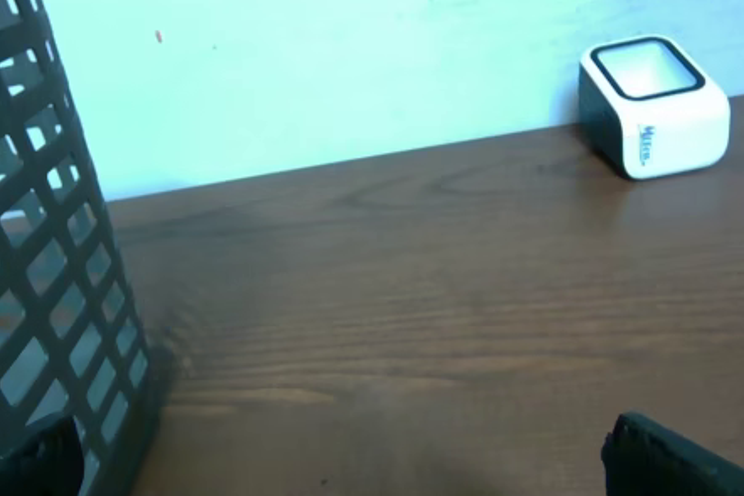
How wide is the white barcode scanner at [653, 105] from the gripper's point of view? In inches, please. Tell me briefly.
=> It's about 5.1 inches across.
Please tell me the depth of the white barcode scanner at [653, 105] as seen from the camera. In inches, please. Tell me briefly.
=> Its depth is about 17.5 inches.
